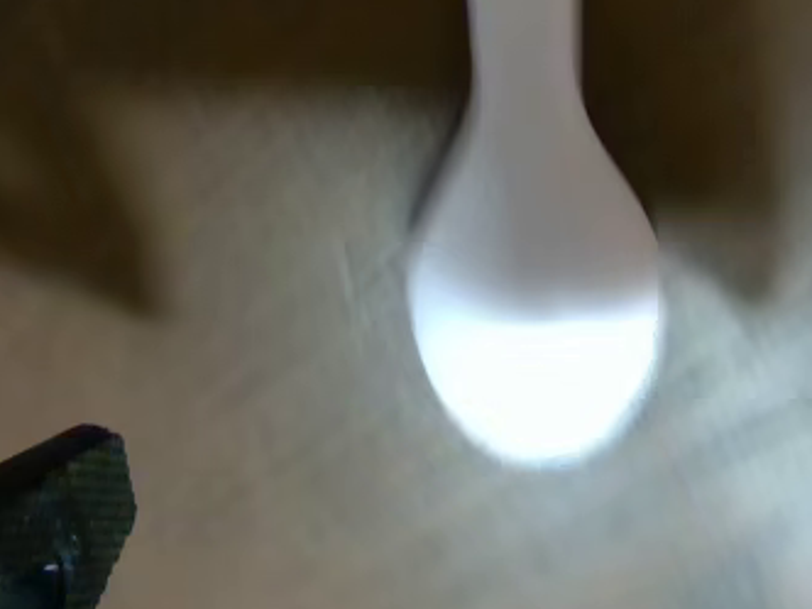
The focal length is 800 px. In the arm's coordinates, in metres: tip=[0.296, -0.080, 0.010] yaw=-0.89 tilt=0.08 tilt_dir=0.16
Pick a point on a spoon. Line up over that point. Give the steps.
Spoon: pixel (536, 250)
Where the gripper would land: (489, 416)
Error right in the picture ≈ 0.007 m
Error up in the picture ≈ 0.026 m
Picture right, in the arm's axes = (cos(yaw), sin(yaw)) = (cos(-0.89), sin(-0.89)) = (0.629, -0.777)
Picture up, in the arm's axes = (-sin(yaw), cos(yaw)) = (0.777, 0.629)
Move = error right * picture right + error up * picture up = 0.007 * (0.629, -0.777) + 0.026 * (0.777, 0.629) = (0.025, 0.011) m
New position = tip + move = (0.296, -0.080) + (0.025, 0.011) = (0.321, -0.069) m
Distance to move = sqrt(0.025^2 + 0.011^2) = 0.027 m
Lined up already (within 0.02 m)? 0.027 >= 0.02, so no
